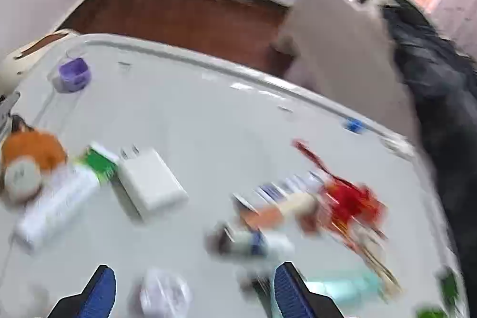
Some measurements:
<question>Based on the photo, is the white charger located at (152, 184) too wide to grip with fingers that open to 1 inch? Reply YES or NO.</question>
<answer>YES</answer>
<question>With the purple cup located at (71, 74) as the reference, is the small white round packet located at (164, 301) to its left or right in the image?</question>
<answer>Right</answer>
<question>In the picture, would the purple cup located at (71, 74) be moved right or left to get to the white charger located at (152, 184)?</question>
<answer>Right</answer>
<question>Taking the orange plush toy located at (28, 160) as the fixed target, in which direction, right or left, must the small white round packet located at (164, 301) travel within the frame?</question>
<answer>Left</answer>
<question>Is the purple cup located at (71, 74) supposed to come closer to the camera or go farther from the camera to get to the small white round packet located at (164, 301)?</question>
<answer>Closer</answer>
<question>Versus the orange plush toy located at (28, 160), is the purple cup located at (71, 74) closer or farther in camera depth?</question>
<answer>Farther</answer>
